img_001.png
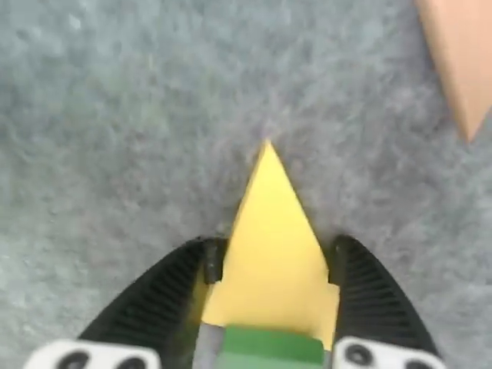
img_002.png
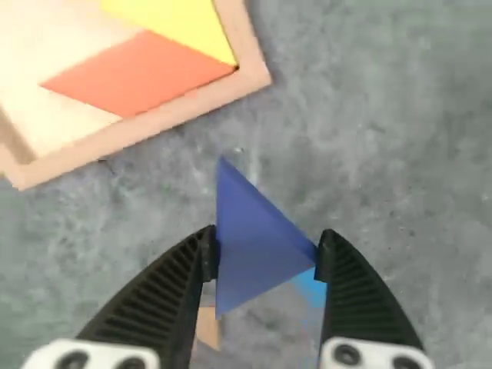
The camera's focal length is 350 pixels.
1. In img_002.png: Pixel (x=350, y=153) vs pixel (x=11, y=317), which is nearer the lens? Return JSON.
{"estimate": "pixel (x=350, y=153)"}
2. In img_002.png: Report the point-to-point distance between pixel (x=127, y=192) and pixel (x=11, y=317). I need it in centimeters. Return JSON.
{"estimate_cm": 11.2}
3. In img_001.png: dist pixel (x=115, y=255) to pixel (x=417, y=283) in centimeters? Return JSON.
{"estimate_cm": 11.0}
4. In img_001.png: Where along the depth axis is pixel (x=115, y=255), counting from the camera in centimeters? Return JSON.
{"estimate_cm": 12.6}
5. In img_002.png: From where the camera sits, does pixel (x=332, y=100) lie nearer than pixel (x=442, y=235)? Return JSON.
{"estimate": true}
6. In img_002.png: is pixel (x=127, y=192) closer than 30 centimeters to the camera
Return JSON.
{"estimate": true}
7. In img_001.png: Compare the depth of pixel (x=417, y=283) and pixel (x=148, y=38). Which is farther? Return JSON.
{"estimate": "pixel (x=417, y=283)"}
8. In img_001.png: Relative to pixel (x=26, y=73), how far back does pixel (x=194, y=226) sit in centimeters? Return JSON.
{"estimate_cm": 2.3}
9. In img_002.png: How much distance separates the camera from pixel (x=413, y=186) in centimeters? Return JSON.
{"estimate_cm": 17.3}
